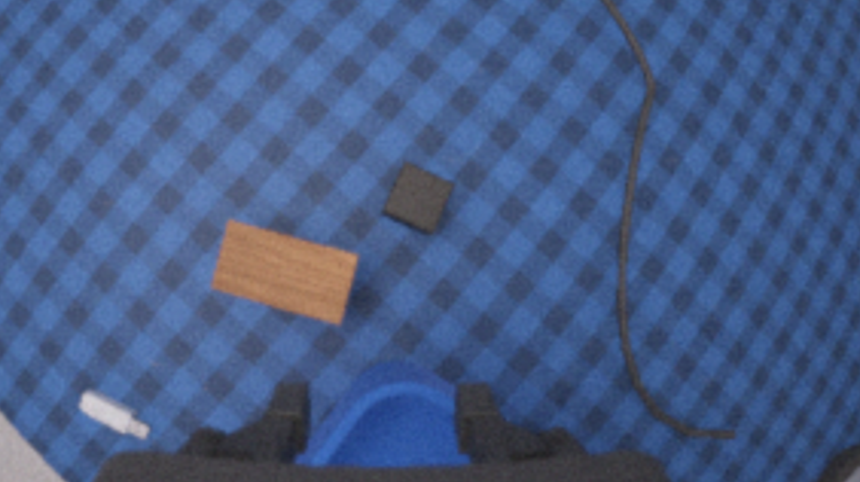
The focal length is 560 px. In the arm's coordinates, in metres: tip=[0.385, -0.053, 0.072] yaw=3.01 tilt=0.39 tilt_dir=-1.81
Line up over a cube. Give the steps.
Cube: pixel (416, 199)
Going straight down, the gripper lands at: (371, 331)
Error right in the picture ≈ 0.023 m
Error up in the picture ≈ 0.071 m
Picture right, in the arm's axes = (cos(yaw), sin(yaw)) = (cos(3.01), sin(3.01)) = (-0.991, 0.131)
Picture up, in the arm's axes = (-sin(yaw), cos(yaw)) = (-0.131, -0.991)
Move = error right × picture right + error up × picture up = 0.023 × (-0.991, 0.131) + 0.071 × (-0.131, -0.991) = (-0.032, -0.067) m
Target = tip + move = (0.385, -0.053) + (-0.032, -0.067) = (0.353, -0.120) m
Distance to move = √((-0.032)² + (-0.067)²) = 0.074 m
Lined up before the move (within 0.02 m)? 0.074 ≥ 0.02, so no
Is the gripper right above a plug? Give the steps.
Plug: pixel (114, 413)
Going straight down, the gripper lands at: (371, 331)
Error right in the picture ≈ -0.148 m
Error up in the picture ≈ -0.052 m
Picture right, in the arm's axes = (cos(yaw), sin(yaw)) = (cos(3.01), sin(3.01)) = (-0.991, 0.131)
Picture up, in the arm's axes = (-sin(yaw), cos(yaw)) = (-0.131, -0.991)
Move = error right × picture right + error up × picture up = -0.148 × (-0.991, 0.131) + (-0.052) × (-0.131, -0.991) = (0.153, 0.032) m
Target = tip + move = (0.385, -0.053) + (0.153, 0.032) = (0.538, -0.021) m
Distance to move = √(0.153² + 0.032²) = 0.156 m
Lined up (within 0.02 m)? 0.156 ≥ 0.02, so no
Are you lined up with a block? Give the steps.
Block: pixel (285, 273)
Going straight down, the gripper lands at: (371, 331)
Error right in the picture ≈ -0.042 m
Error up in the picture ≈ 0.035 m
Picture right, in the arm's axes = (cos(yaw), sin(yaw)) = (cos(3.01), sin(3.01)) = (-0.991, 0.131)
Picture up, in the arm's axes = (-sin(yaw), cos(yaw)) = (-0.131, -0.991)
Move = error right × picture right + error up × picture up = -0.042 × (-0.991, 0.131) + 0.035 × (-0.131, -0.991) = (0.037, -0.040) m
Target = tip + move = (0.385, -0.053) + (0.037, -0.040) = (0.422, -0.093) m
Distance to move = √(0.037² + (-0.040)²) = 0.054 m
Lined up (within 0.02 m)? 0.054 ≥ 0.02, so no
